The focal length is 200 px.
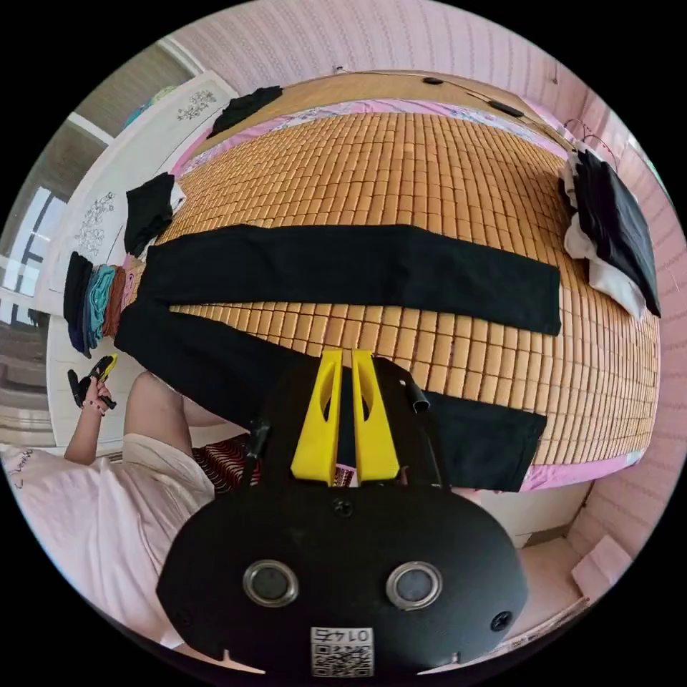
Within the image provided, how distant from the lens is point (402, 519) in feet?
0.132

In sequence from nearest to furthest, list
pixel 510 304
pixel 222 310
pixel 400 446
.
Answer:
1. pixel 400 446
2. pixel 510 304
3. pixel 222 310

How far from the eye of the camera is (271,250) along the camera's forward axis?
0.280 metres

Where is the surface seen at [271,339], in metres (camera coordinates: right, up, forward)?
(-0.102, 0.017, 0.271)

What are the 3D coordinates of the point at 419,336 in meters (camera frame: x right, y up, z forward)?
(0.087, 0.017, 0.225)

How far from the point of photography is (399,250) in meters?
0.233

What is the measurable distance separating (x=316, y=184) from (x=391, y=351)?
33.0 cm

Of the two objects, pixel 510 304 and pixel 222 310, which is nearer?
pixel 510 304

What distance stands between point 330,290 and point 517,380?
262 mm

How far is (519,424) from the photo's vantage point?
0.180 meters

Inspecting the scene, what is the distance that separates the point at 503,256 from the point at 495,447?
245 mm

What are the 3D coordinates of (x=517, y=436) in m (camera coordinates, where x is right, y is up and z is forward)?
(0.212, -0.103, 0.179)

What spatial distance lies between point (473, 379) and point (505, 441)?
92 millimetres

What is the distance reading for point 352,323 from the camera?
0.246 metres

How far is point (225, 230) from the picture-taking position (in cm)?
31.0

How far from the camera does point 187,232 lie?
14.74 inches

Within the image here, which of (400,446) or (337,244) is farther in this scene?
(337,244)

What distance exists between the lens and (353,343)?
0.243 m

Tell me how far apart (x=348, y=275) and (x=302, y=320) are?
0.085 metres

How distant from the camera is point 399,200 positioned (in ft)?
0.831

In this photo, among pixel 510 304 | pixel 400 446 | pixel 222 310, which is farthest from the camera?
pixel 222 310

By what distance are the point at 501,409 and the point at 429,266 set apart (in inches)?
7.62
